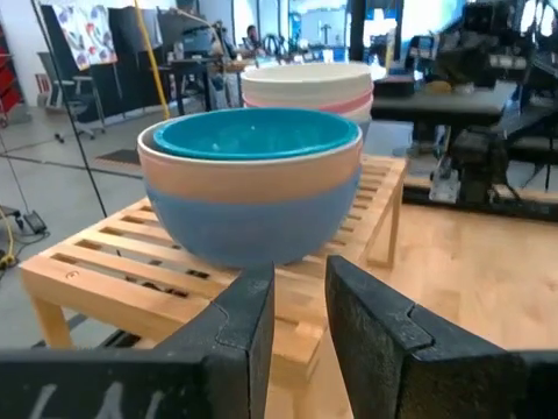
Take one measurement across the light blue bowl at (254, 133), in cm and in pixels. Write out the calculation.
Real size ≈ 15.3 cm
Opposite edges: (155, 134), (357, 134)
Apparent size = 357 - 155 = 202 px
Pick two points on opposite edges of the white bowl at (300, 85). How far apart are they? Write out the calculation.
Real size ≈ 13.8 cm
Opposite edges: (242, 84), (371, 84)
Apparent size = 371 - 242 = 129 px
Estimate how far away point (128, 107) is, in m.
5.930
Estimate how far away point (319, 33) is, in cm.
520.6
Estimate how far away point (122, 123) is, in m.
5.718
